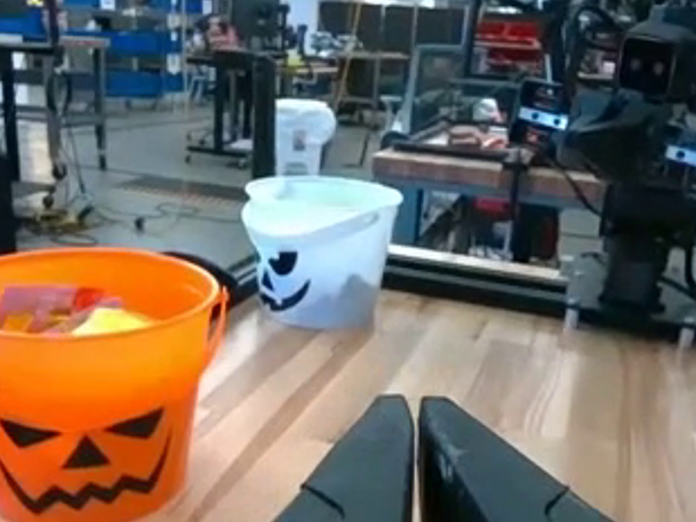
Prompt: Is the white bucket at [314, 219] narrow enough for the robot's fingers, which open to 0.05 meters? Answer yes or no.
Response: No

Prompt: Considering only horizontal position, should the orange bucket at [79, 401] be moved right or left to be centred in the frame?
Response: Right

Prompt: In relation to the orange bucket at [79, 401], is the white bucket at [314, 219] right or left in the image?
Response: Right

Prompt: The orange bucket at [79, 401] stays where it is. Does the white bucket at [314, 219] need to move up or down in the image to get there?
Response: Down

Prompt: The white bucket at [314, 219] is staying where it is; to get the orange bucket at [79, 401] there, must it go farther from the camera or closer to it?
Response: Farther

